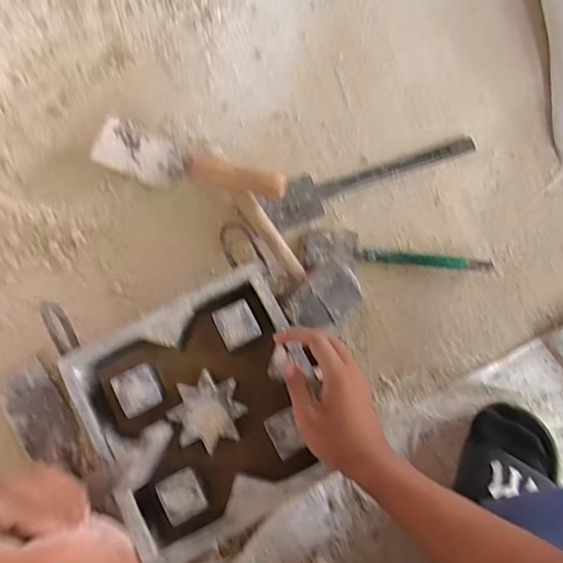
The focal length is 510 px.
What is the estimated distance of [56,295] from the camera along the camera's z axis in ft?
2.230

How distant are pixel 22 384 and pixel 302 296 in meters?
0.373

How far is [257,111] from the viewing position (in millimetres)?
738

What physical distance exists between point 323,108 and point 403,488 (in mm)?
529

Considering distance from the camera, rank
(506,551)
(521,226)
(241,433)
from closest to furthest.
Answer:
(506,551), (241,433), (521,226)

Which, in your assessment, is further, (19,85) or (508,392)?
(19,85)

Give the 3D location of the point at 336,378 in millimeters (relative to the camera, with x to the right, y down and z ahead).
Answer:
(50, 90, 474)

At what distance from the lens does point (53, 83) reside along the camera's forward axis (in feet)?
2.446

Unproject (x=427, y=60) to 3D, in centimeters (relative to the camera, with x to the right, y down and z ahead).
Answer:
(21.5, -32.7, 75.9)

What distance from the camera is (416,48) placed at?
0.765 m

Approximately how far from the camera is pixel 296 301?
1.964ft

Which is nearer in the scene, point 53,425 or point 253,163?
point 53,425

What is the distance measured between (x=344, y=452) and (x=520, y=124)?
0.542 m

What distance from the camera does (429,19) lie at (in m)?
0.771

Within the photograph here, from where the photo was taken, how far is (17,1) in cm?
70.1

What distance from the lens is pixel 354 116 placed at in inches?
29.18

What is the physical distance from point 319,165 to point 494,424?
403 millimetres

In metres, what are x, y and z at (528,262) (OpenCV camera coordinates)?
(0.330, -0.026, 0.685)

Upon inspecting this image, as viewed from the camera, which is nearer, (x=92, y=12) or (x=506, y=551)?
(x=506, y=551)

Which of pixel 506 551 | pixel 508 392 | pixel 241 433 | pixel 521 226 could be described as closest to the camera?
pixel 506 551

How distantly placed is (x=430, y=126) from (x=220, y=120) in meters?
0.301

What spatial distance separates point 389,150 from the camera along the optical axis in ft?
2.384

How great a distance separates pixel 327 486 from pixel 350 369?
199 millimetres
